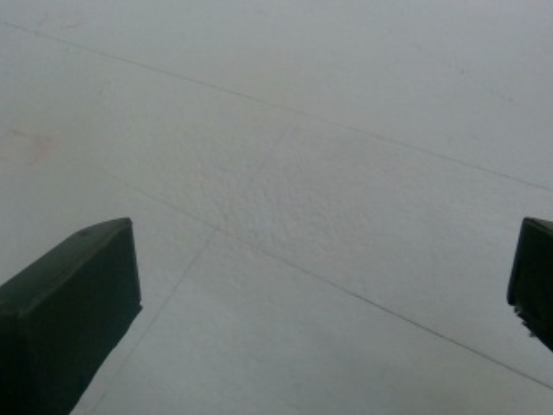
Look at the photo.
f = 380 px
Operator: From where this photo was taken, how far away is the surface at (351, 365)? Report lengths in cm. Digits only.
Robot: 16
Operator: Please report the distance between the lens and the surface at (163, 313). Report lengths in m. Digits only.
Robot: 0.19
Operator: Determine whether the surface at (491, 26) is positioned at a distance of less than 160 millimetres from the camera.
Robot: No
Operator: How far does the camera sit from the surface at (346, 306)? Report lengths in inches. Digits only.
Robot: 7
